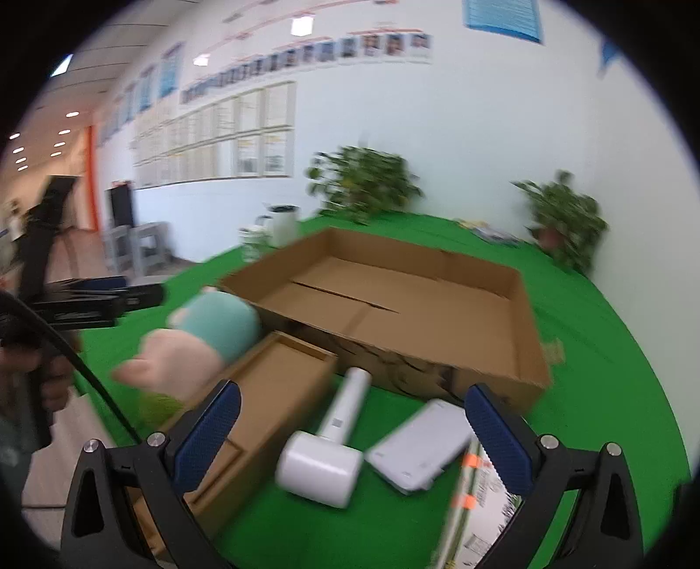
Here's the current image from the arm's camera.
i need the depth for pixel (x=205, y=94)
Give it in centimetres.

Estimated at 119.5 cm.

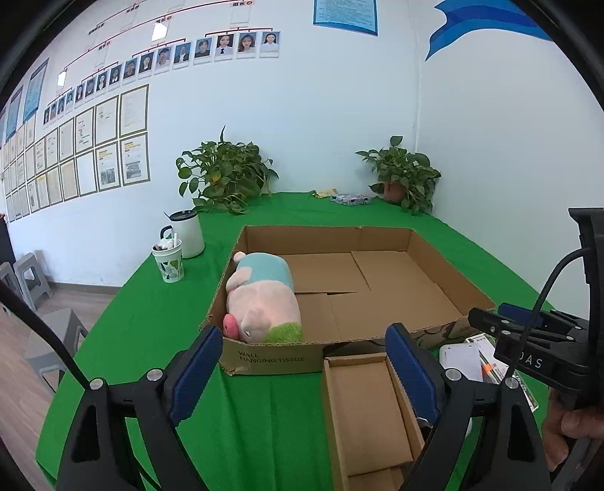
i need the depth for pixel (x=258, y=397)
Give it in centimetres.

Estimated at 29.4 cm.

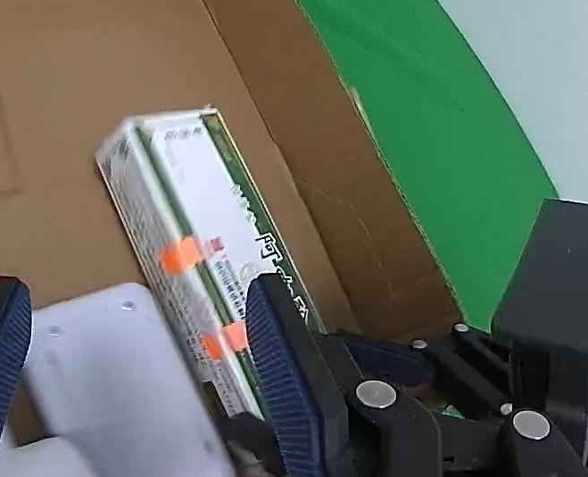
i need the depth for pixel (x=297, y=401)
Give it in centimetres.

Estimated at 8.8 cm.

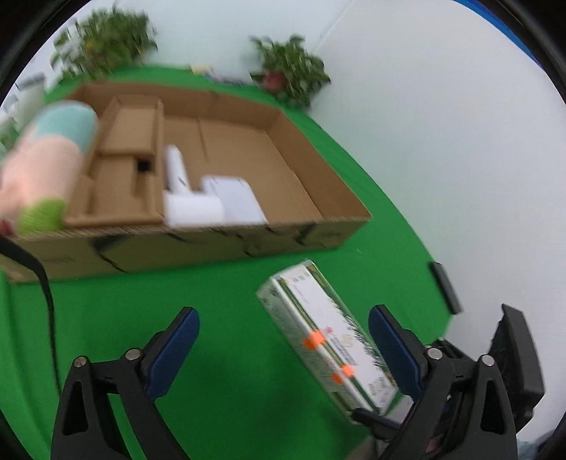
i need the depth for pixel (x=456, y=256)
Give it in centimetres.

Estimated at 57.8 cm.

